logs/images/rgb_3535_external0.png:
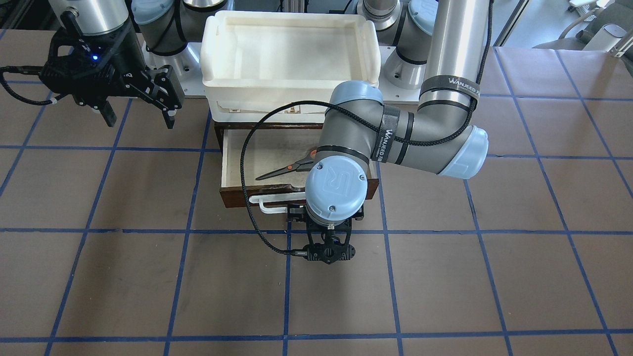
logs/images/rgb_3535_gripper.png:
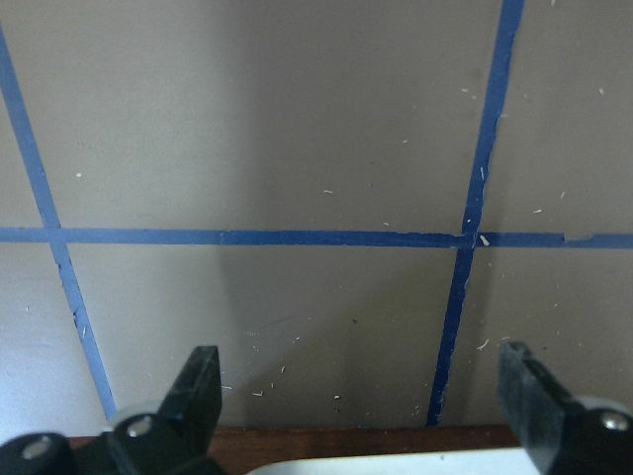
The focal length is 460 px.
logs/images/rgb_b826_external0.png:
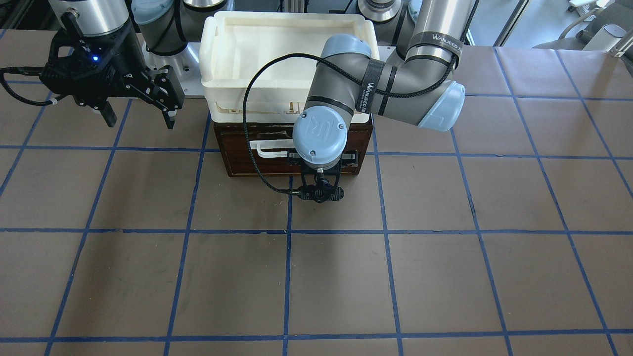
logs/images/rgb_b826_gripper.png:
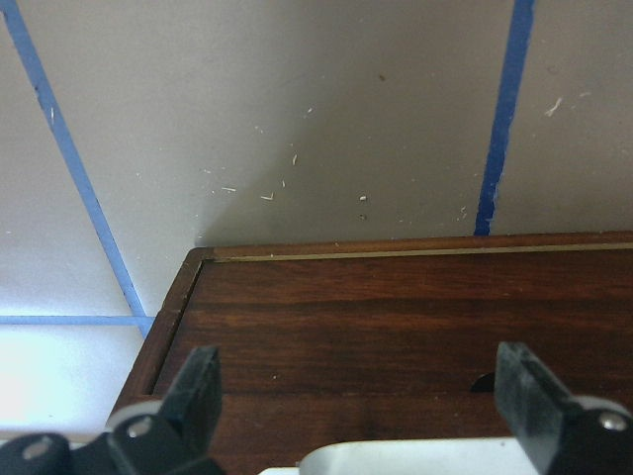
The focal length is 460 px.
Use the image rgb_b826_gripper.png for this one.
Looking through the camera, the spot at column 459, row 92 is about 9.0 inches away.
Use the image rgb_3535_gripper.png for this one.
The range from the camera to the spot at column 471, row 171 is 9.6 inches.
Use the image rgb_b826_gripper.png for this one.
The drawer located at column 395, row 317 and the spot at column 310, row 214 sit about 3.2 inches from each other.
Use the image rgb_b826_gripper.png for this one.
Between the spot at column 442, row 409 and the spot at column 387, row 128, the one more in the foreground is the spot at column 442, row 409.
